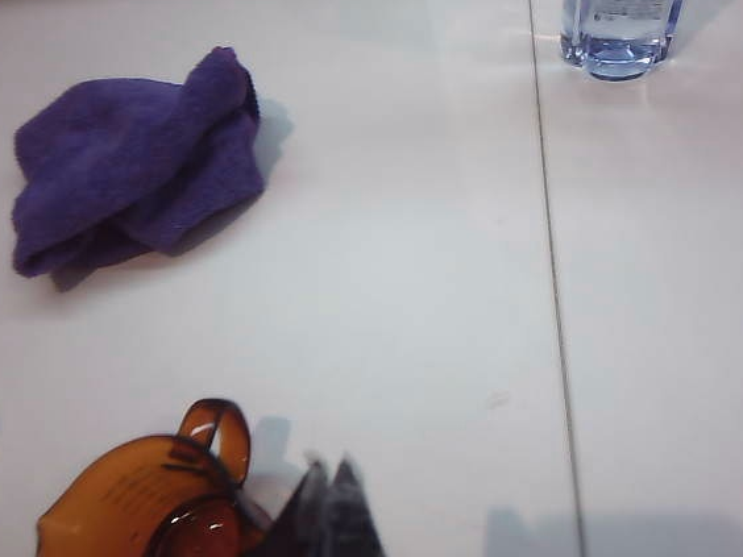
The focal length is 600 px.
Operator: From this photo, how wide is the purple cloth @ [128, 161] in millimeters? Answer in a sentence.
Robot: To fit around the purple cloth @ [128, 161], the fingers should spread 125 mm.
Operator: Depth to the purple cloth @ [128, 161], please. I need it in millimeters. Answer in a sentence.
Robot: The purple cloth @ [128, 161] has a depth from the camera of 287 mm.
